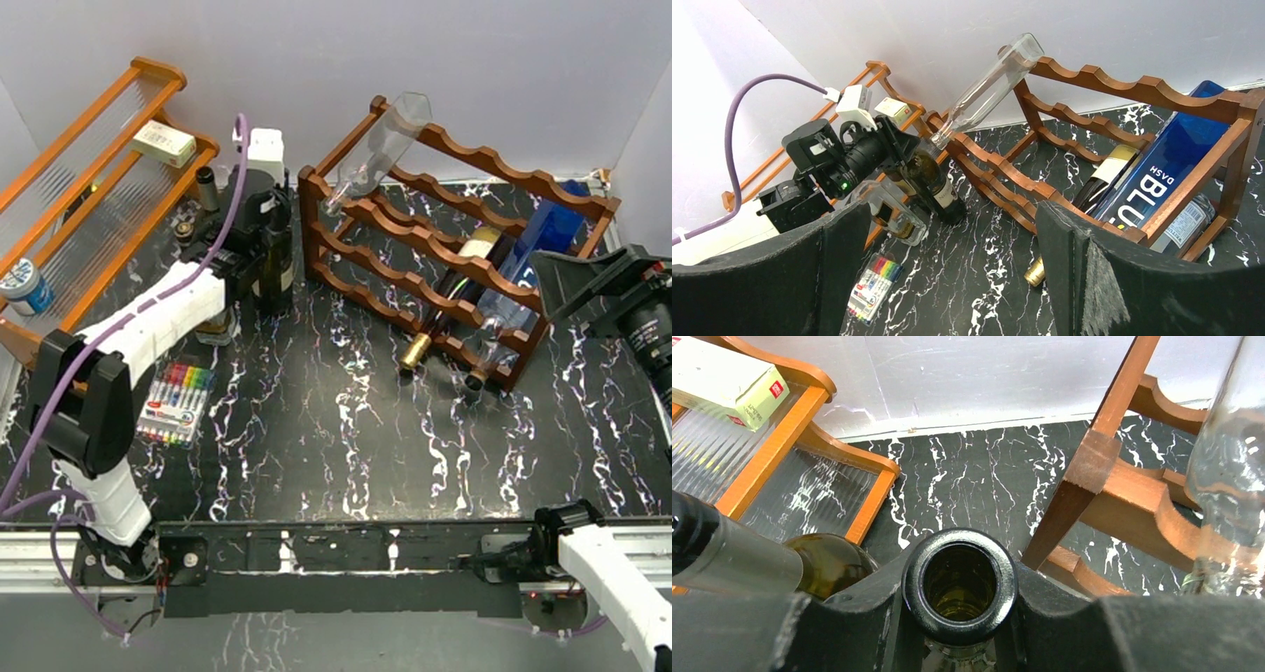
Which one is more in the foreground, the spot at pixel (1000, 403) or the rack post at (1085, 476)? The rack post at (1085, 476)
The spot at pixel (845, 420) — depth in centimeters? Roughly 44.9 centimetres
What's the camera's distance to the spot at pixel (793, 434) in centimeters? Roughly 27.3 centimetres
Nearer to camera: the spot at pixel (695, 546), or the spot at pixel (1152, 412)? The spot at pixel (695, 546)
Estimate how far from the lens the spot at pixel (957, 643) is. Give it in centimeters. Roughly 7.6 centimetres
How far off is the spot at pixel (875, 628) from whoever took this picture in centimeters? Roughly 6.2 centimetres
